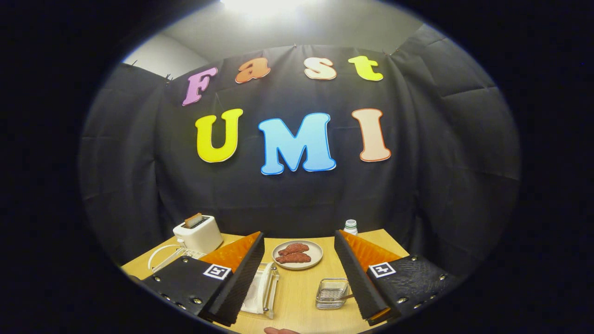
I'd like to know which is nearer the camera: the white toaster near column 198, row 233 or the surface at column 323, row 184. white toaster near column 198, row 233
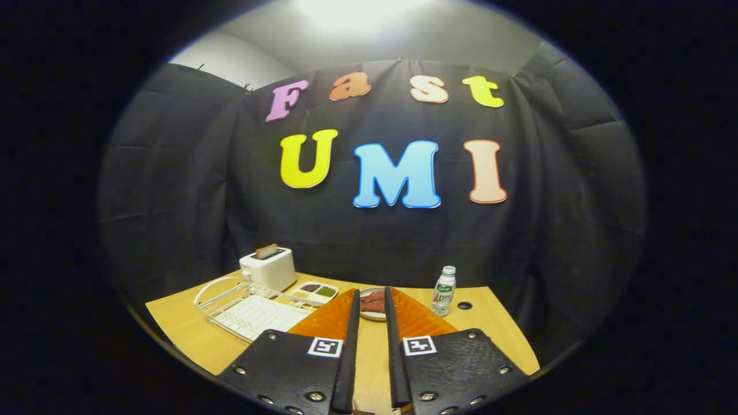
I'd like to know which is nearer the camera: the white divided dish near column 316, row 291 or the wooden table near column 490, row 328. wooden table
